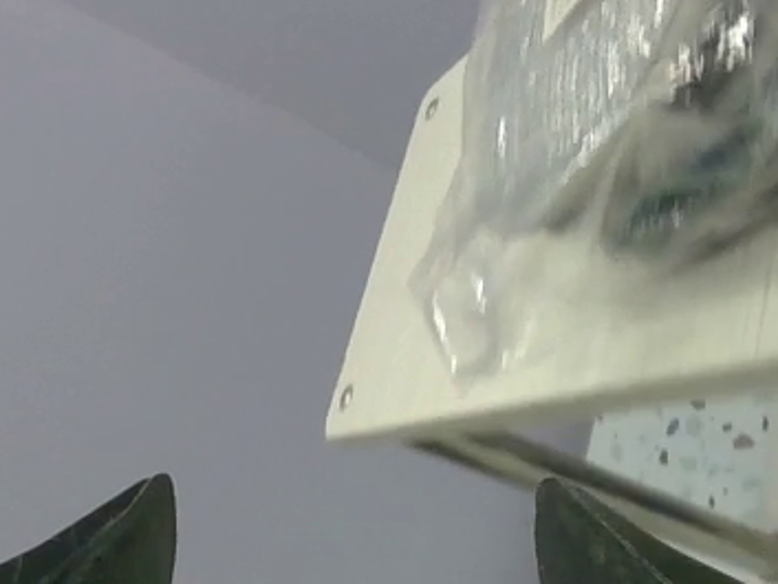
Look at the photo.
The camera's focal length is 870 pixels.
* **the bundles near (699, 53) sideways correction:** right 6.4 cm
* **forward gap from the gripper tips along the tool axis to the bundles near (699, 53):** 6.9 cm
